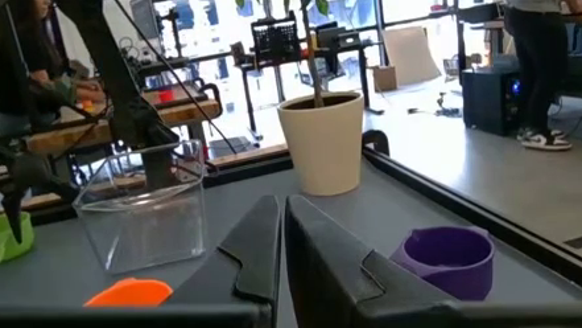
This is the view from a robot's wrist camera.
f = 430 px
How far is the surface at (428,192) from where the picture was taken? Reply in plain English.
The surface at (428,192) sits about 0.64 m away.

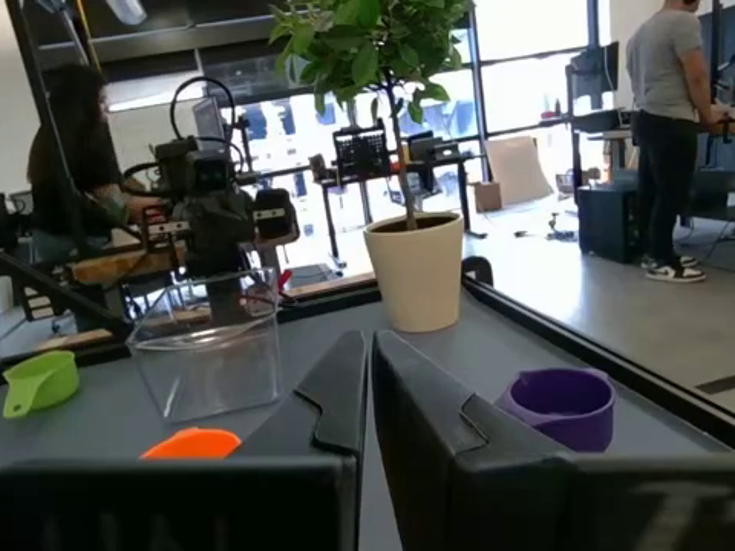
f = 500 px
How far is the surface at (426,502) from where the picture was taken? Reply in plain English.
The surface at (426,502) sits about 0.07 m away.

